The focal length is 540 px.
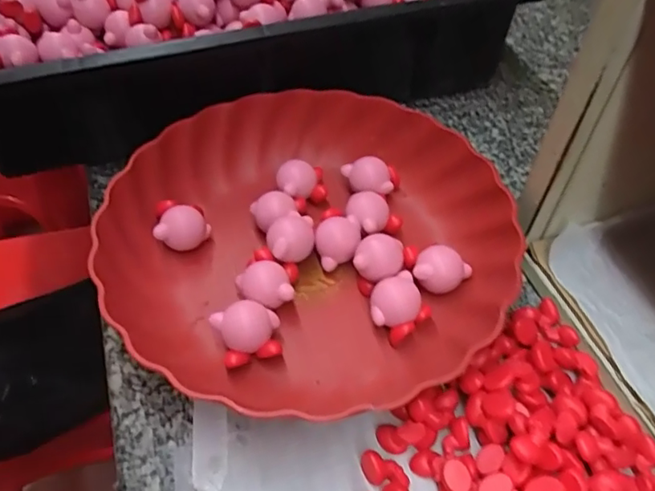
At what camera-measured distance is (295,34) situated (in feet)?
1.208

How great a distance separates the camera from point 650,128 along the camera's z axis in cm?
28.9

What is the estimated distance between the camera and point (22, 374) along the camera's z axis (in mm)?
535

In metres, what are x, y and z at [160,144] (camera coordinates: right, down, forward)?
(-0.109, -0.066, 0.356)

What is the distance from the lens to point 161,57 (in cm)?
34.7

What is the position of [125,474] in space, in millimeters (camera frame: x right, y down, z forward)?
(-101, 114, 271)

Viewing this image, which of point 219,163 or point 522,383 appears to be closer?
point 522,383

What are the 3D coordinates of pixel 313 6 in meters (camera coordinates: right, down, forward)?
(-0.012, -0.198, 0.449)

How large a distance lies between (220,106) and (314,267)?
0.136 metres

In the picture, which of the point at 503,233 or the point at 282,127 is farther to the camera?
the point at 282,127

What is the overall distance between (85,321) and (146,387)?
0.265 m

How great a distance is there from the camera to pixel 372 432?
0.937 ft

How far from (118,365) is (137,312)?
3.1cm

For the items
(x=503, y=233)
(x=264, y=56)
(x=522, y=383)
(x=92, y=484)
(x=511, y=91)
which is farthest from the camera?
(x=92, y=484)

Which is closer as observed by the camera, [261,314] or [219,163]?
[261,314]

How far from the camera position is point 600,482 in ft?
0.804

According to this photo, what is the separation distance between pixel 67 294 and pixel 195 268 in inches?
9.76

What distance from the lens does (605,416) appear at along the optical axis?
25.8cm

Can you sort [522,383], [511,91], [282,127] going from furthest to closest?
[511,91] > [282,127] > [522,383]

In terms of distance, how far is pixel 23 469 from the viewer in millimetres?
588

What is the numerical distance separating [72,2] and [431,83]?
0.296m

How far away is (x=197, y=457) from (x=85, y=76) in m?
0.236

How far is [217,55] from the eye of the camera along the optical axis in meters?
0.356
